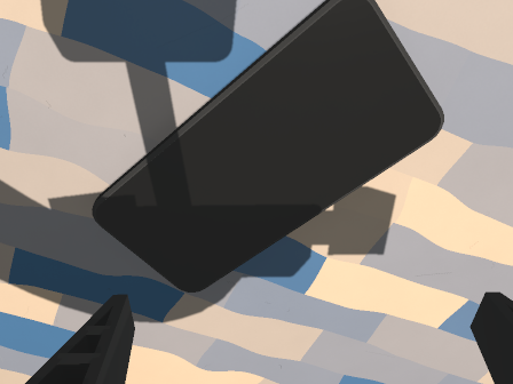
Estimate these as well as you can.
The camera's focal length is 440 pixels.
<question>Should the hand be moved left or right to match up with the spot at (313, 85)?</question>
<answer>It's right for the spot at (313, 85).</answer>
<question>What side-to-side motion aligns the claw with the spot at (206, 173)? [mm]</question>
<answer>It comes to 32 mm to the left.</answer>
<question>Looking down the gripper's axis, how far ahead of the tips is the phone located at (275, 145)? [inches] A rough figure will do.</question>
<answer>The phone located at (275, 145) is 3 in ahead.</answer>
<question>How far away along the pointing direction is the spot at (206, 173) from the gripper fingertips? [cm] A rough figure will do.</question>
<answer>Around 8 cm to go.</answer>
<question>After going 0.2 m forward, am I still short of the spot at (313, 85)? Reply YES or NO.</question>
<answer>NO</answer>
